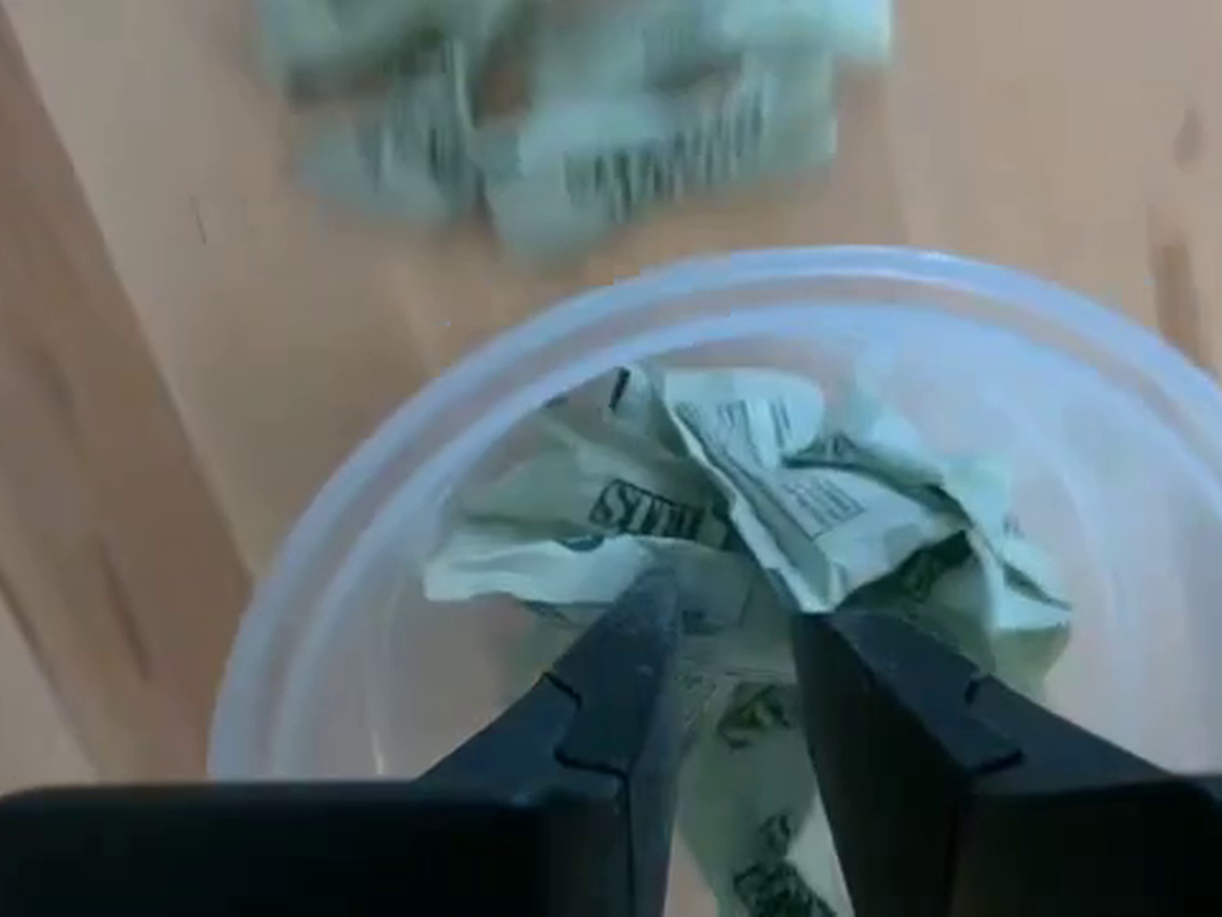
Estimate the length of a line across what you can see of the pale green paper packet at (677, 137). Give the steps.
True size ~ 5.9 cm
Opposite edges: (486, 201), (831, 86)
Size in pixels = sqrt((831 - 486)**2 + (201 - 86)**2) = 364 px
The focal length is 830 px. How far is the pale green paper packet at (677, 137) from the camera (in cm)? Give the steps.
Distance = focal length * true size / size in pixels = 830 * 5.9 / 364 = 13.5 cm
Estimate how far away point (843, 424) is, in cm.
13.4
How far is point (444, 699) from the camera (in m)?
0.17
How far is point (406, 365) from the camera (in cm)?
14.7
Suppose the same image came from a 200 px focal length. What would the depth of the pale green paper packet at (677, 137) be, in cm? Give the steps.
Distance = focal length * true size / size in pixels = 200 * 5.9 / 364 = 3.2 cm
